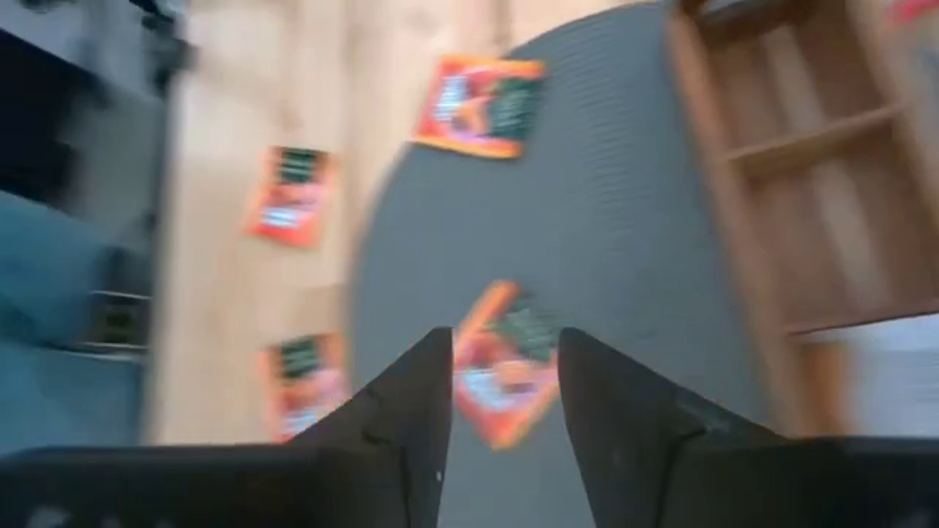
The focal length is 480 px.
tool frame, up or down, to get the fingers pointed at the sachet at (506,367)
down

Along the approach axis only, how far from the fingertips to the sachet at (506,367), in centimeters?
14.1 cm

